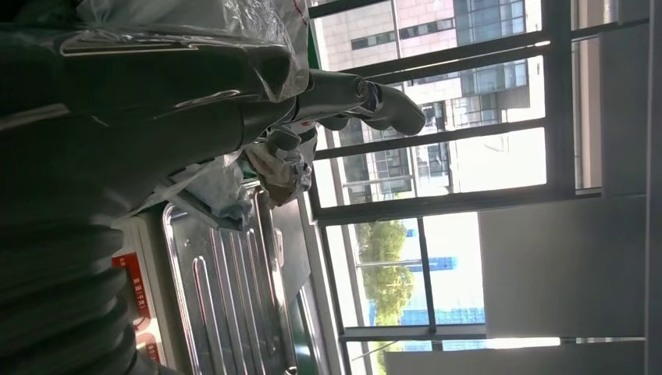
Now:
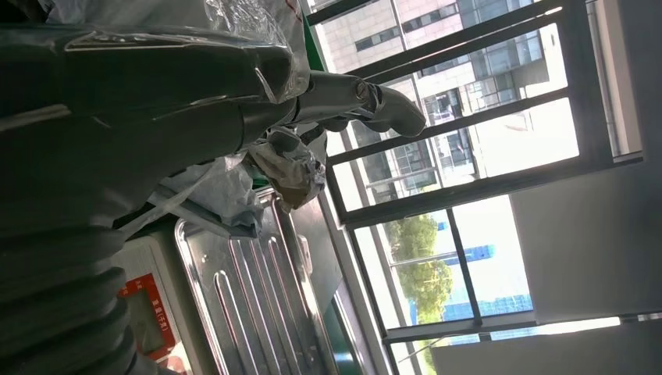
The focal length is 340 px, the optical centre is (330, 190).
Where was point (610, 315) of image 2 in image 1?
[552, 335]
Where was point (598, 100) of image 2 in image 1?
[570, 134]
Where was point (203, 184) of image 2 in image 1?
[200, 177]
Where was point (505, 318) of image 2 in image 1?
[458, 328]
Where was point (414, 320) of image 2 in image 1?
[372, 321]
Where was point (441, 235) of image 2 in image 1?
[408, 242]
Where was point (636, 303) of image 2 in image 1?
[576, 326]
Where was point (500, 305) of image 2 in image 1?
[454, 315]
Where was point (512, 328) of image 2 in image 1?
[463, 338]
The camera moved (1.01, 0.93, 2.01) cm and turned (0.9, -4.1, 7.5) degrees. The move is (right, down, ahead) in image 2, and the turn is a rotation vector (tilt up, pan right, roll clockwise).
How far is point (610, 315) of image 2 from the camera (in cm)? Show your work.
Same point in image 1: (552, 335)
Lens distortion: small
With the camera's turn undone = (552, 335) rotated by (-0.9, 4.1, -7.5) degrees = (609, 316)
Parallax in x = 609 − 610 = -1 px, too small to triangulate
Depth ≈ 215.7 cm
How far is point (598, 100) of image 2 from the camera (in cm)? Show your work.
Same point in image 1: (570, 134)
Lens distortion: small
With the camera's turn undone = (570, 134) rotated by (-0.9, 4.1, -7.5) degrees = (598, 103)
Parallax in y = 103 − 100 = 3 px, too small to triangulate
Depth ≈ 197.7 cm
